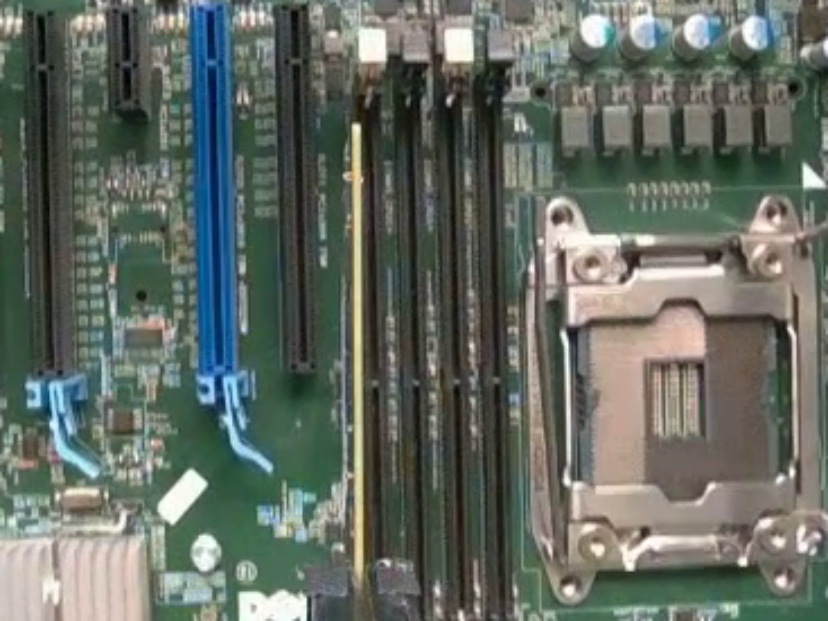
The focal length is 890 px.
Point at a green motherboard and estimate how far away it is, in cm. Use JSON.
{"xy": [152, 202], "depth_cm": 22.4}
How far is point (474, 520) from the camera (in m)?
0.224
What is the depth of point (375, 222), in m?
0.223
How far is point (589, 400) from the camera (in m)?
0.224
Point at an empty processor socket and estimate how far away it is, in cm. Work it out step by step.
Location: (680, 405)
Opposite edges: (670, 238), (683, 567)
Apparent size = √((683 − 670)² + (567 − 238)²) = 329 px
True size ≈ 8.3 cm
Distance = focal length × true size ÷ apparent size = 890 × 8.3 ÷ 329 = 22.5 cm
